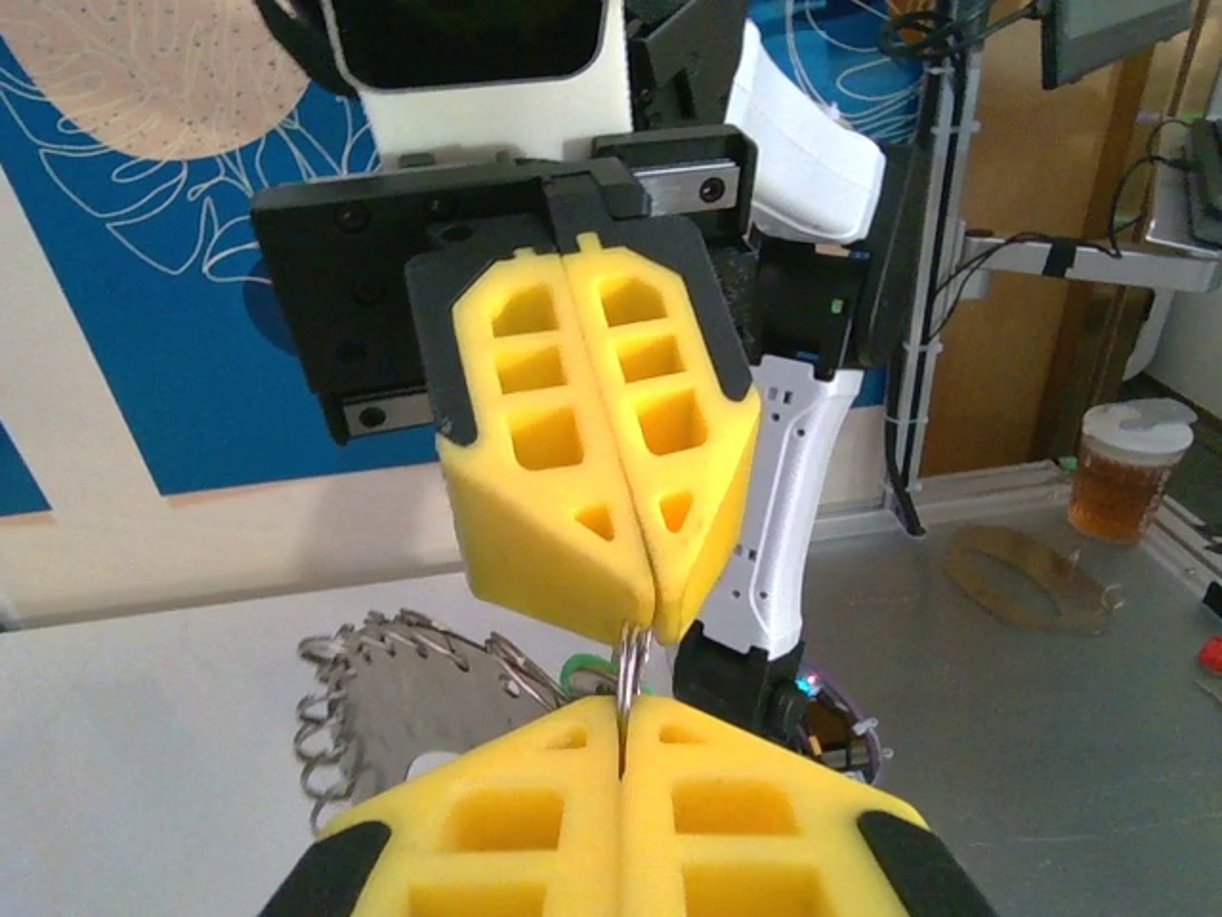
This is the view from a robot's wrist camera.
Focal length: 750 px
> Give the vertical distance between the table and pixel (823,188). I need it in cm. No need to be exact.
44
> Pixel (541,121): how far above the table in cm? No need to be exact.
51
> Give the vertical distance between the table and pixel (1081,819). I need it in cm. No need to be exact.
0
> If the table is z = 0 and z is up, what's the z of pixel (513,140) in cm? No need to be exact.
51
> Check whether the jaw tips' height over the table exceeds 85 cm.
No
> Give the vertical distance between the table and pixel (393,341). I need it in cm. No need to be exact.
48
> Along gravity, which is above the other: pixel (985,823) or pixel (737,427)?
pixel (737,427)
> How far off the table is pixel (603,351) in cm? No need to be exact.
49
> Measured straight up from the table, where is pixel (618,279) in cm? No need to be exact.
49
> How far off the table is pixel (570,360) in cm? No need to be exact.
49
